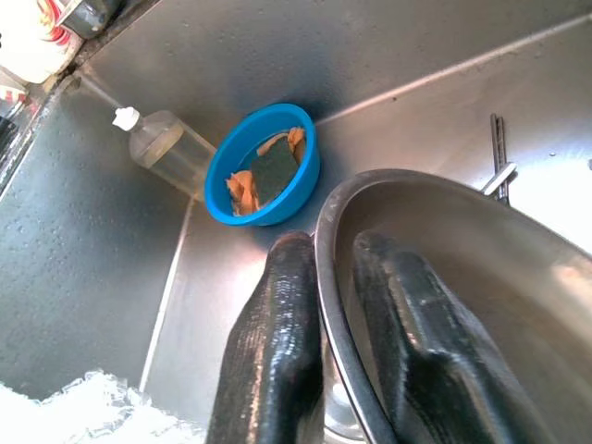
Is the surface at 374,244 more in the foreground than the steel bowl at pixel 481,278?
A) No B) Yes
B
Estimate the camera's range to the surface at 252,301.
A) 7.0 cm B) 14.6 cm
A
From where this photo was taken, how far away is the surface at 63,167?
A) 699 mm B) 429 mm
B
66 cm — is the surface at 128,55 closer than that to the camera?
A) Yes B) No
A
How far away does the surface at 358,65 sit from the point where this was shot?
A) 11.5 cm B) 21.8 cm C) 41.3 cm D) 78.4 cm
C
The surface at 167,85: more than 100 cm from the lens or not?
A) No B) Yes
A
